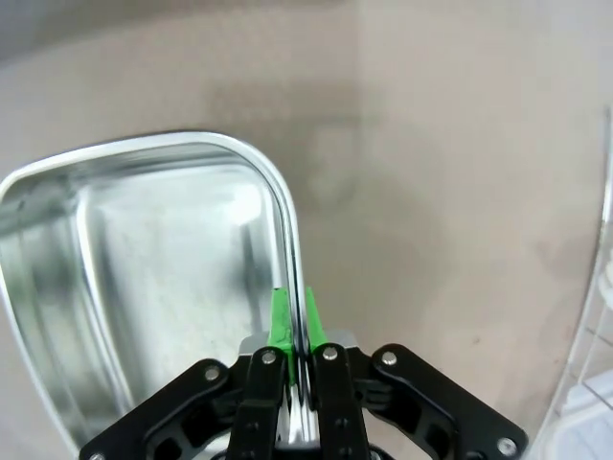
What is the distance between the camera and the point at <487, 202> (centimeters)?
15.7 cm
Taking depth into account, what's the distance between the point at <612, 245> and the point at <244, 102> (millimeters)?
236 mm
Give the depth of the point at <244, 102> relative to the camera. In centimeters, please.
14.5 cm
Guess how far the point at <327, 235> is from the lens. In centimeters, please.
15.7 cm
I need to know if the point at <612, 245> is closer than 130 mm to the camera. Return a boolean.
false
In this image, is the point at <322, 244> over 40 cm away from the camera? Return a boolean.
false
